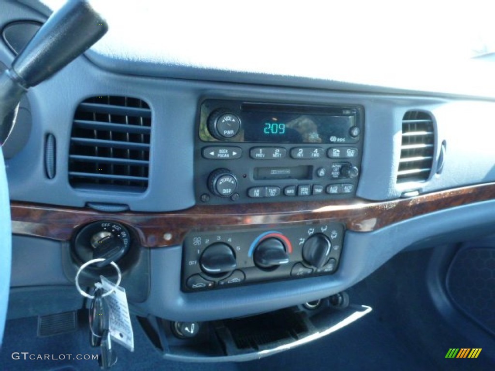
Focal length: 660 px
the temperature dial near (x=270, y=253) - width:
3.8 centimeters.
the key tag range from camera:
73.0 centimeters.
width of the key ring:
5.0 centimeters.
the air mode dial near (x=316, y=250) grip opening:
4.1 centimeters.
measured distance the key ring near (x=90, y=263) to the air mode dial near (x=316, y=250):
27.2 centimeters.
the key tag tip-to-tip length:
8.6 centimeters.
